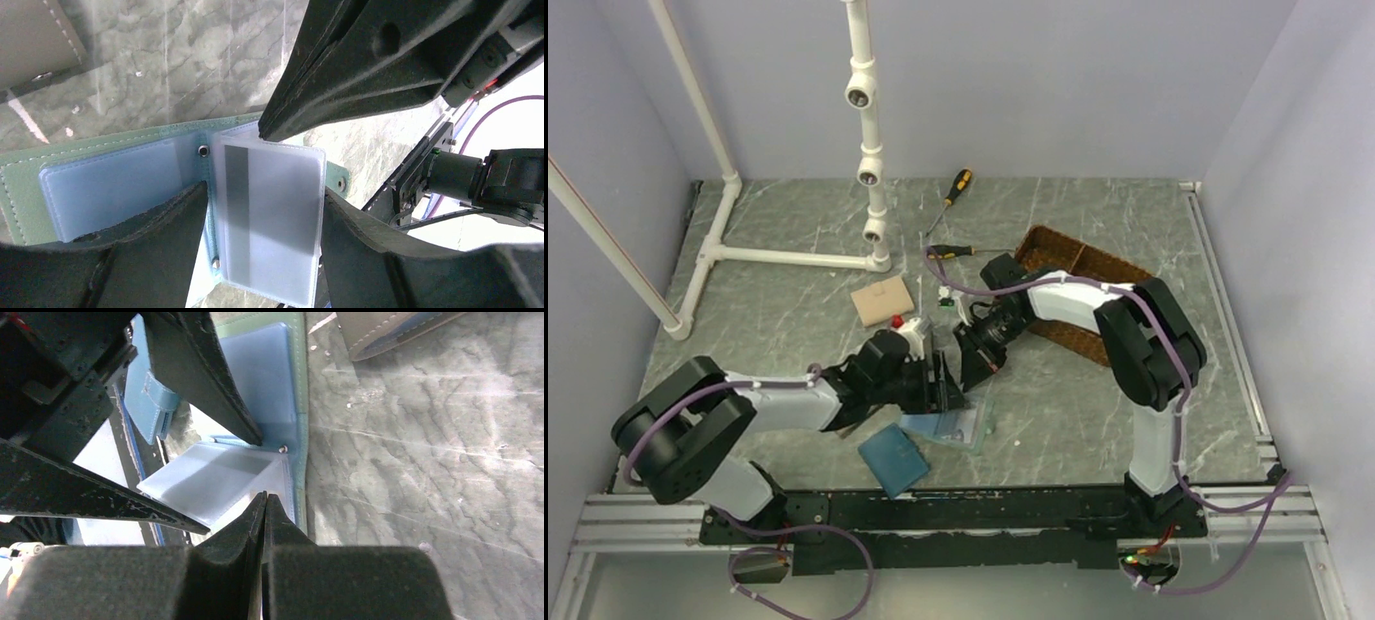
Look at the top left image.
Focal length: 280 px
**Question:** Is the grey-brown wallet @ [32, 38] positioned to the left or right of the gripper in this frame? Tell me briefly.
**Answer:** Relative to the end effector, the grey-brown wallet @ [32, 38] falls on the left.

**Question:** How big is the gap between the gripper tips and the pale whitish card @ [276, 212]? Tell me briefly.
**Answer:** The straight-line distance between the gripper tips and the pale whitish card @ [276, 212] is 19 mm.

